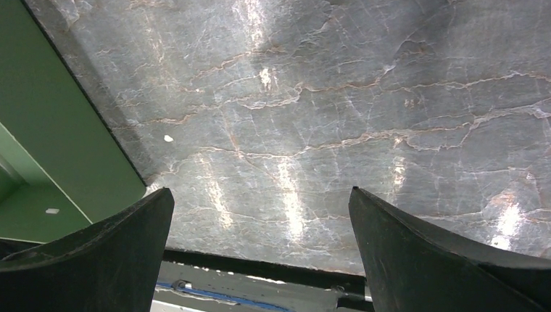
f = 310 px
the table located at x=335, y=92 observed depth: 17.4 cm
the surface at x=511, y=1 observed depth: 12.9 cm
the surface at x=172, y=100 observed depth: 20.7 cm
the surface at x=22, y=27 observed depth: 18.2 cm
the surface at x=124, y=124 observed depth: 23.3 cm
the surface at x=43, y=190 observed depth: 31.4 cm
